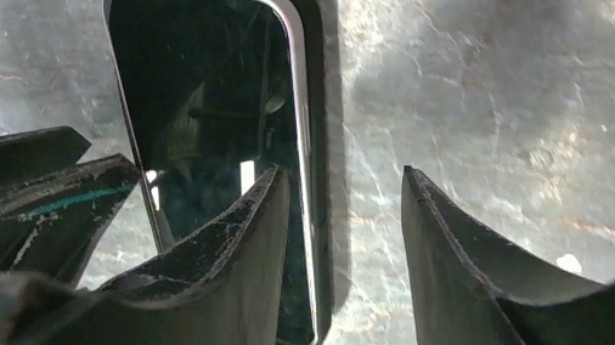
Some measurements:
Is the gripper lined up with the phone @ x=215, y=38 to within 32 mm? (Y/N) N
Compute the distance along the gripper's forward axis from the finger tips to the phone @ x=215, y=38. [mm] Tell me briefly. About 42 mm along the axis.
